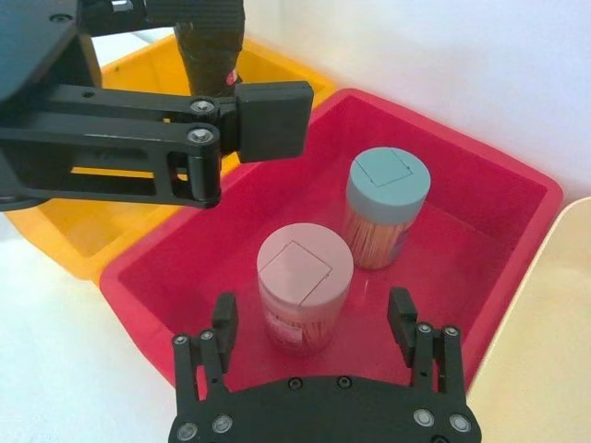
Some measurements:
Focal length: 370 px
### What's the grasp width for the pink-lid jar at column 306, row 276? Give it in cm. Number only.
4.7

### Distance of the pink-lid jar at column 306, row 276 from the lens? Give it in cm. Number only.
18.2

### Tell me the distance from the viewpoint to the grey-lid jar at column 387, row 185. Give it in cm. Number only.
21.9

